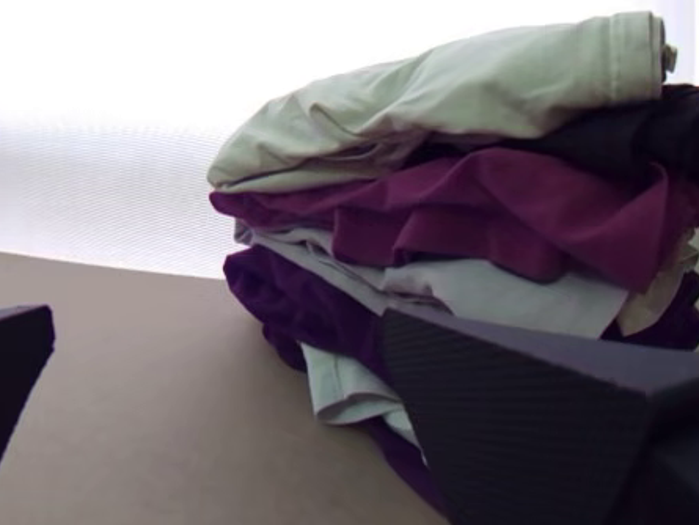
<question>whats closer to the camera the surface at x=341, y=198 or the surface at x=283, y=365
Reply in plain English.</question>
<answer>In the comparison between the surface at x=341, y=198 and the surface at x=283, y=365, the closer to the camera is the surface at x=341, y=198.</answer>
<question>Work out how far the surface at x=58, y=2 is from the camera's viewpoint. Reply in plain English.</question>
<answer>From the viewpoint of this photo, the surface at x=58, y=2 is 0.525 m away.</answer>
<question>Between the surface at x=223, y=90 and the surface at x=552, y=44, which is at greater depth? Reply in plain English.</question>
<answer>Of the pair the surface at x=223, y=90 and the surface at x=552, y=44, the one farther out is the surface at x=223, y=90.</answer>
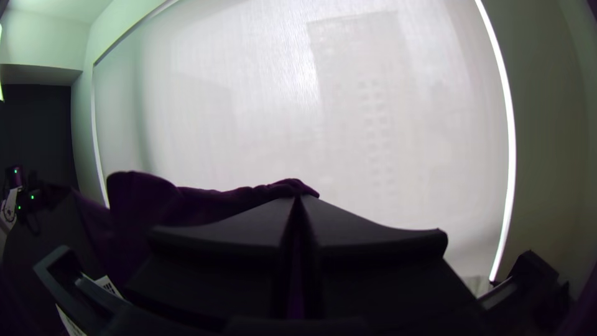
<question>Work out how far the surface at x=123, y=90 is from the camera's viewpoint. Reply in plain English.</question>
<answer>From the viewpoint of this photo, the surface at x=123, y=90 is 0.727 m away.</answer>
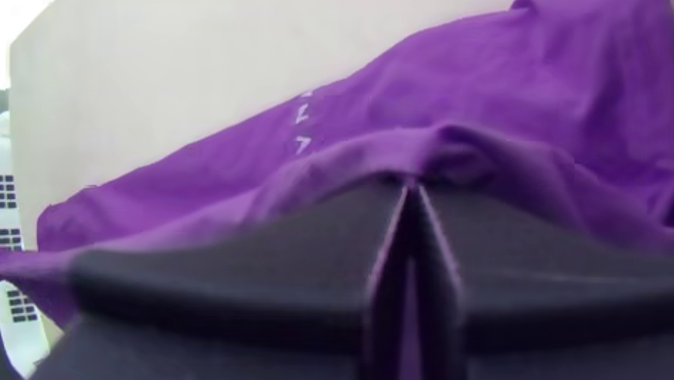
<question>Work out how far the surface at x=206, y=43 is from the camera's viewpoint. Reply in plain English.</question>
<answer>From the viewpoint of this photo, the surface at x=206, y=43 is 0.336 m away.</answer>
